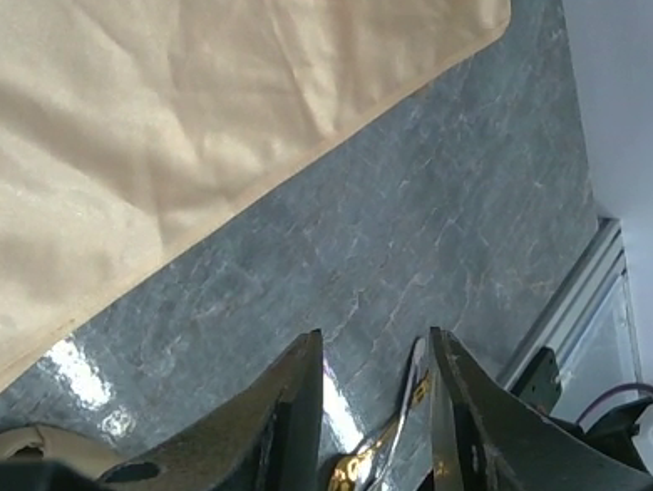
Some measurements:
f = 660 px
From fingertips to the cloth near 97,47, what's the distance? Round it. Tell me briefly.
Close to 22 cm.
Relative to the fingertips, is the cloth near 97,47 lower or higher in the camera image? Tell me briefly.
The cloth near 97,47 is higher in the camera image.
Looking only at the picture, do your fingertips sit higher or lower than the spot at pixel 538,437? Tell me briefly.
In the picture, the fingertips appear higher than the spot at pixel 538,437.
